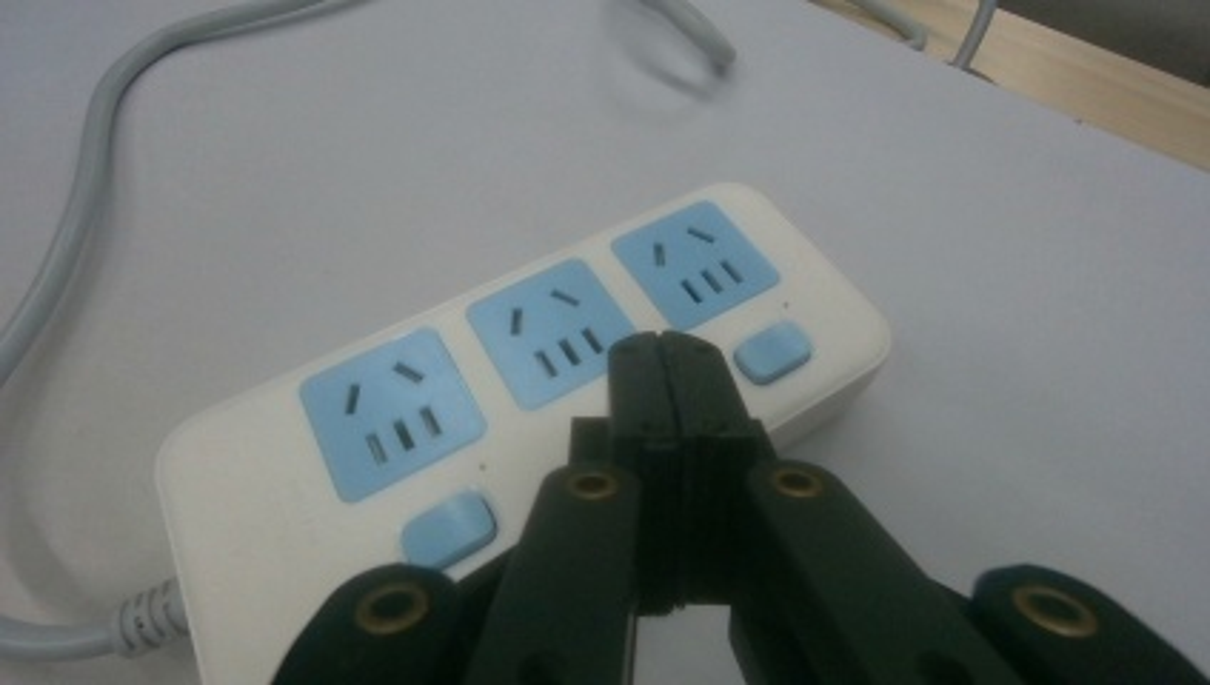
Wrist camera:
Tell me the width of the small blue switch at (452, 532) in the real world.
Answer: I'd estimate 1.1 centimeters.
